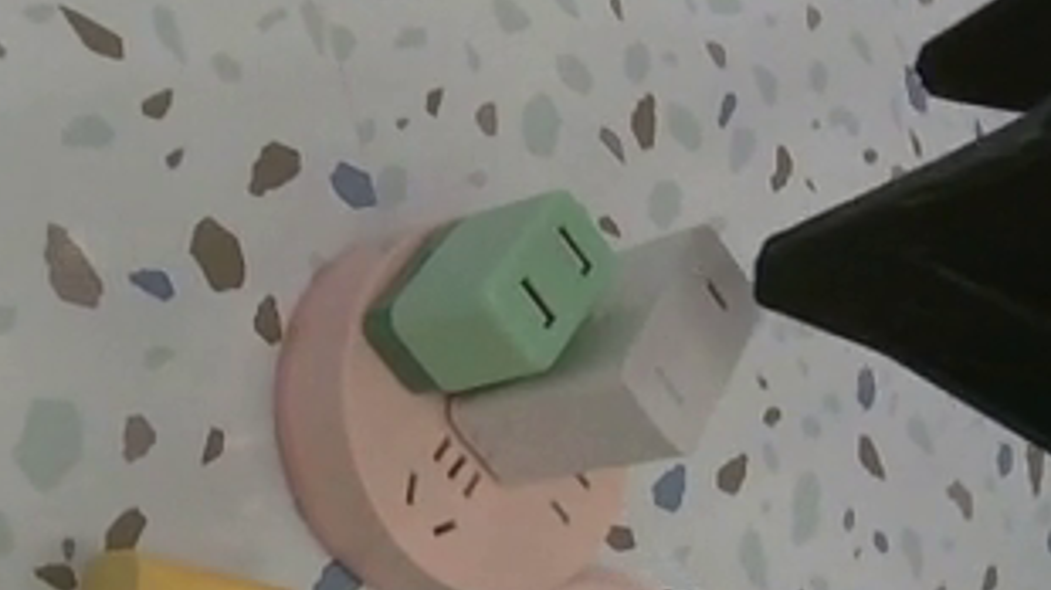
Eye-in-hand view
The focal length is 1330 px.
Query: Can you confirm whether the green plug is narrower than 2.9 in? Answer yes or no.
Result: Yes
Query: For reaching the green plug, does the round pink socket go up or down in the picture?
Result: Up
